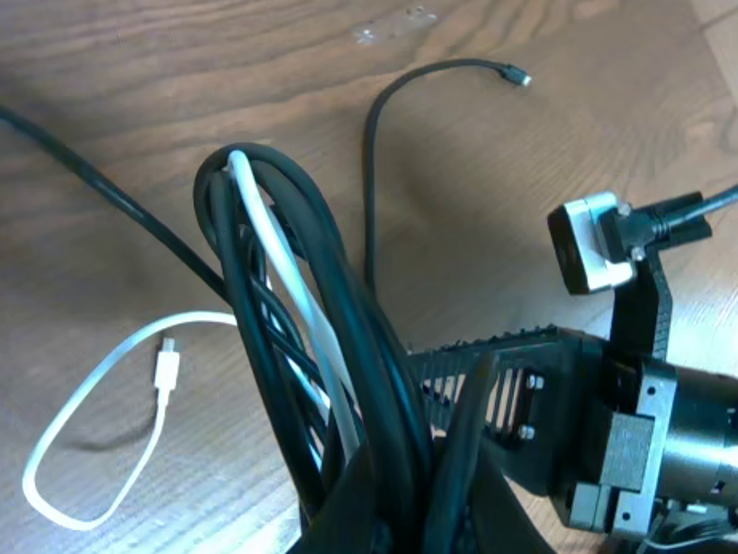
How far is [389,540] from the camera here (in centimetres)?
7.2

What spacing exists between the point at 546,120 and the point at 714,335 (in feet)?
1.00

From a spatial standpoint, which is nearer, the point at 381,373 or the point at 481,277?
the point at 381,373

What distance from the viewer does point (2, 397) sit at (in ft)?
0.78

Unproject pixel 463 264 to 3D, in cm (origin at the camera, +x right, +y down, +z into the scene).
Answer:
(6.9, -0.9, 37.1)

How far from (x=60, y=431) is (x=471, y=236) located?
0.889 feet

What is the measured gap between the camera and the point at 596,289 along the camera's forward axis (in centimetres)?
20.5

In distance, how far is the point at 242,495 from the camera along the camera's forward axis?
0.27 metres

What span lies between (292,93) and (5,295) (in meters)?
0.19

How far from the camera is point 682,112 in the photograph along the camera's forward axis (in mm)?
582

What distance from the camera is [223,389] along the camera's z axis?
278mm

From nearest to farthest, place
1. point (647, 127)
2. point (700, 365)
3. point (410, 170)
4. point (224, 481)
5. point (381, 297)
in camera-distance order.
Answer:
point (224, 481)
point (381, 297)
point (410, 170)
point (700, 365)
point (647, 127)

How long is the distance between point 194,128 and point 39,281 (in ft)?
0.36

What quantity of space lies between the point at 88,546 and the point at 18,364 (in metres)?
0.09

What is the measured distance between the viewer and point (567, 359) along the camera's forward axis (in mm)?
198

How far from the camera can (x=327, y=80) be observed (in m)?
0.35

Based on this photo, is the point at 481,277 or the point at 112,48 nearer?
the point at 112,48

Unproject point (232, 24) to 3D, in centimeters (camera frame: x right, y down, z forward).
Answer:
(-8.1, -15.2, 32.5)

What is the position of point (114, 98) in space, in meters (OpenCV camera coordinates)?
(-0.130, -0.092, 0.284)

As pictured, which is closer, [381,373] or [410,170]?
[381,373]

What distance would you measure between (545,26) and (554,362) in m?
0.41

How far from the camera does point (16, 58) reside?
267 millimetres

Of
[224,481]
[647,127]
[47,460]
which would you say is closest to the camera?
[47,460]
